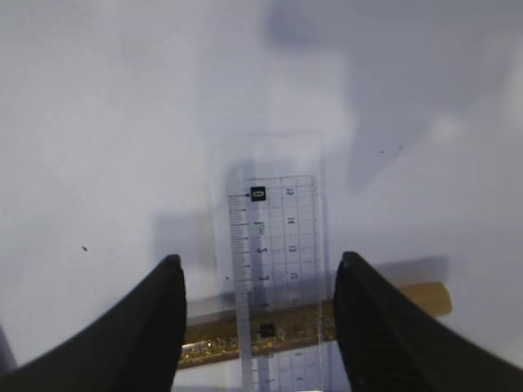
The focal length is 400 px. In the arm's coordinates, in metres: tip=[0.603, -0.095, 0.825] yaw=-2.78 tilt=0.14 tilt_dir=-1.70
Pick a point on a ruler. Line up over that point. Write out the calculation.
Ruler: at (279, 273)
Going straight down, the gripper lands at: (252, 221)
Offset right in the picture ≈ 0.011 m
Offset up in the picture ≈ -0.020 m
Picture right, in the arm's axes = (cos(yaw), sin(yaw)) = (cos(-2.78), sin(-2.78)) = (-0.935, -0.354)
Picture up, in the arm's axes = (-sin(yaw), cos(yaw)) = (0.354, -0.935)
Move = offset right × picture right + offset up × picture up = 0.011 × (-0.935, -0.354) + (-0.020) × (0.354, -0.935) = (-0.017, 0.015) m
Target = tip + move = (0.603, -0.095) + (-0.017, 0.015) = (0.586, -0.080) m
Length of the move = √((-0.017)² + 0.015²) = 0.023 m
Already lined up (within 0.02 m)? 0.023 ≥ 0.02, so no
